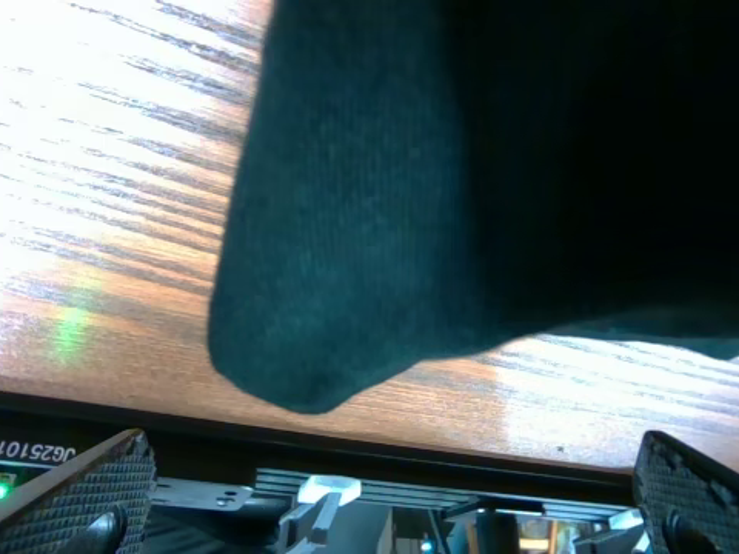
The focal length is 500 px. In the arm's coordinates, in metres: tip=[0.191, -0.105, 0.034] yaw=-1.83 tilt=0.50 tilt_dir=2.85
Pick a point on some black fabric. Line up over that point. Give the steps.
Black fabric: pixel (447, 160)
Where the gripper would land: (397, 316)
Error right in the image ≈ 0.008 m
Error up in the image ≈ 0.036 m
Image right, in the arm's axes = (cos(yaw), sin(yaw)) = (cos(-1.83), sin(-1.83)) = (-0.256, -0.967)
Image up, in the arm's axes = (-sin(yaw), cos(yaw)) = (0.967, -0.256)
Move = error right × image right + error up × image up = 0.008 × (-0.256, -0.967) + 0.036 × (0.967, -0.256) = (0.033, -0.017) m
Target = tip + move = (0.191, -0.105) + (0.033, -0.017) = (0.224, -0.122) m
Length of the move = √(0.033² + (-0.017)²) = 0.037 m
Already lined up (within 0.02 m)? 0.037 ≥ 0.02, so no
